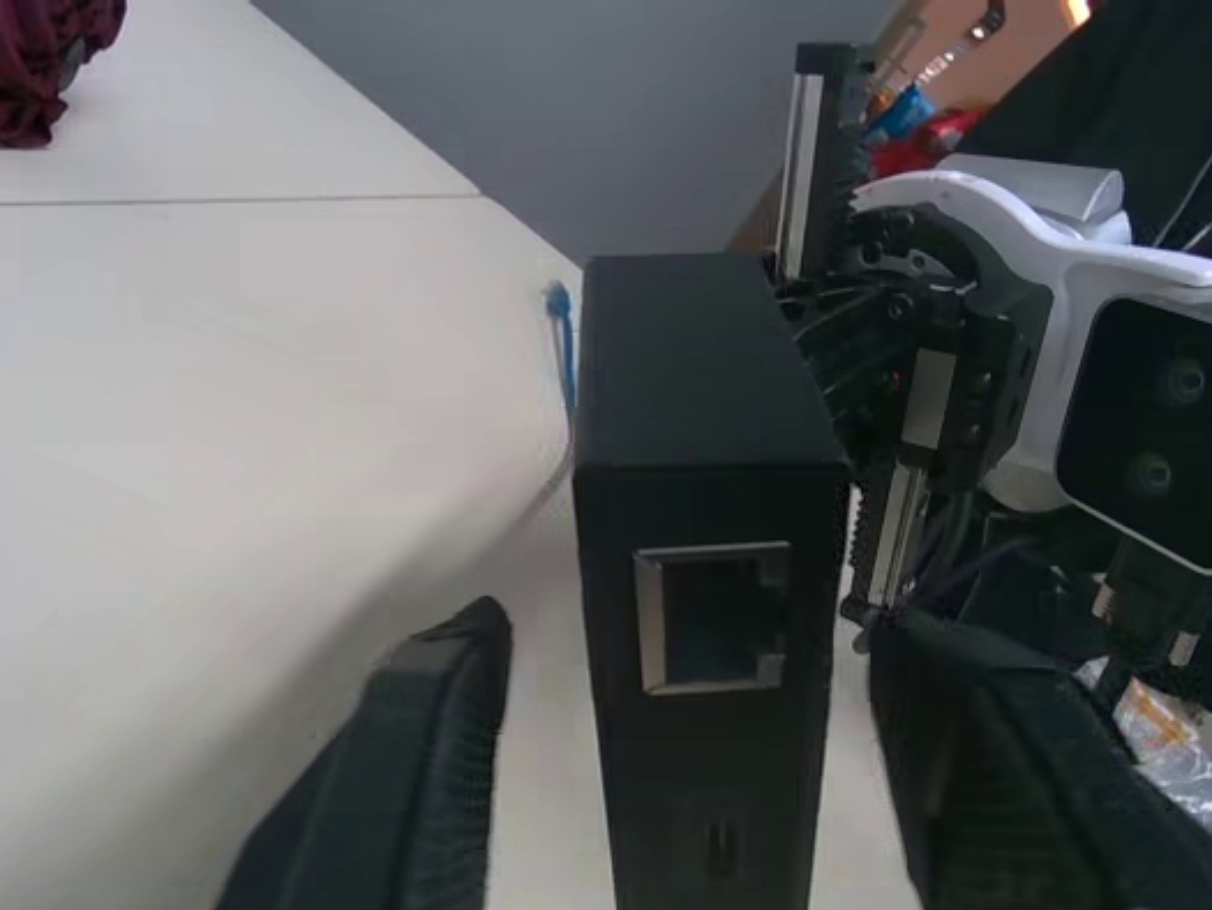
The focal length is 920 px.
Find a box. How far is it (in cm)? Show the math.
Location: (693, 599)
Edges: (585, 600), (834, 600)
Apparent size = 834 − 585 = 249 px
Real size ≈ 2.4 cm
Distance from the camera = focal length × real size ÷ apparent size = 920 × 2.4 ÷ 249 = 8.9 cm
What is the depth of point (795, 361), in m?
0.098
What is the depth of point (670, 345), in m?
0.102
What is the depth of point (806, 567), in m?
0.085
